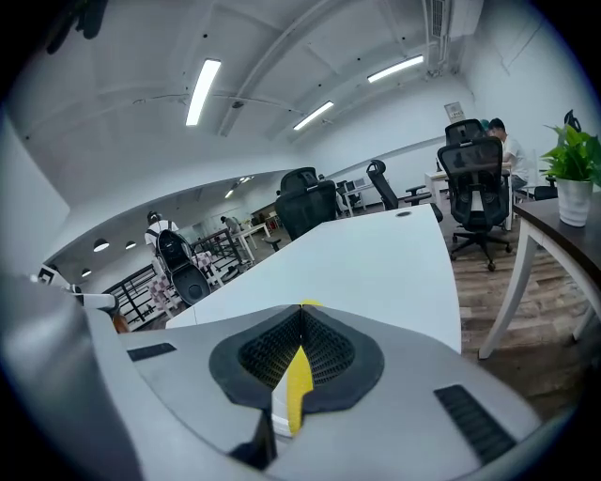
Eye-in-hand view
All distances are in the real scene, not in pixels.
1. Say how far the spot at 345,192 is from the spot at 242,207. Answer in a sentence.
In the real scene, the spot at 345,192 and the spot at 242,207 are separated by 14.4 feet, point to point.
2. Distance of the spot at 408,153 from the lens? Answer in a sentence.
Measured from the camera, the spot at 408,153 is 9.6 feet away.
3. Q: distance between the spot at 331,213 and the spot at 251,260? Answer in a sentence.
From the spot at 331,213 to the spot at 251,260 it is 9.2 feet.
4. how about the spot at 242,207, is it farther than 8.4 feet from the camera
Yes
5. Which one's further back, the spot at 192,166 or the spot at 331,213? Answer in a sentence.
Out of the spot at 192,166 and the spot at 331,213, the one further from the camera is the spot at 192,166.
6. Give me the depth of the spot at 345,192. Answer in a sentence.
By my estimate, the spot at 345,192 is 12.2 feet from the camera.
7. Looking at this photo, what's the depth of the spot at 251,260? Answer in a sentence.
From where the picture was taken, the spot at 251,260 is about 11.0 feet away.
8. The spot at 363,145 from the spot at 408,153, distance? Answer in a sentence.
The distance from the spot at 363,145 to the spot at 408,153 is 4.2 feet.
